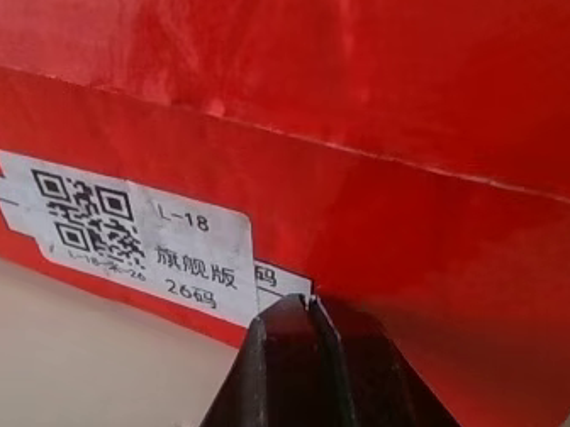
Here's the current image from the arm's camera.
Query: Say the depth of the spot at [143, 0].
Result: 75 mm
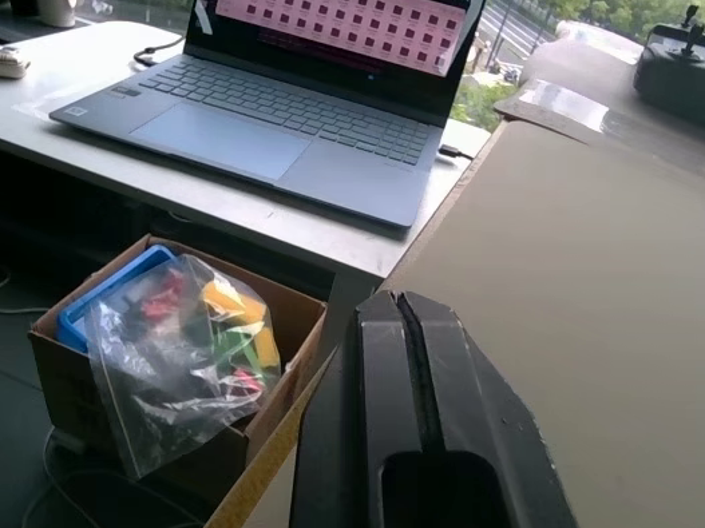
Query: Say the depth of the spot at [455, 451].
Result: 60 mm
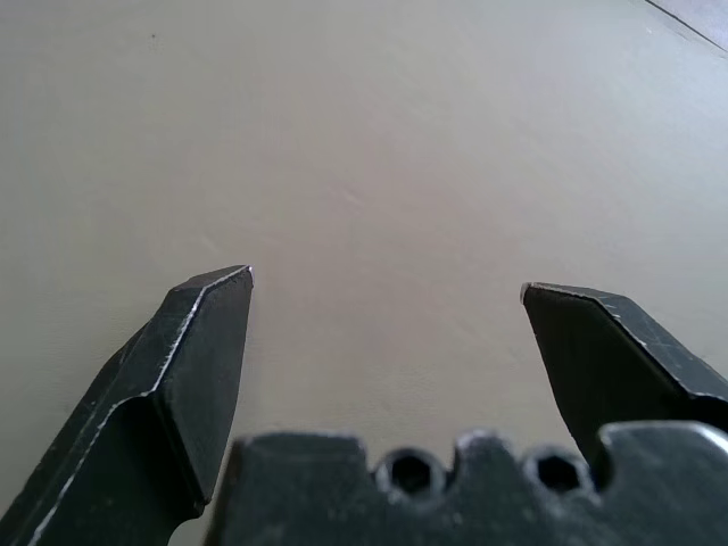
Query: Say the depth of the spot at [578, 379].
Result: 80 mm
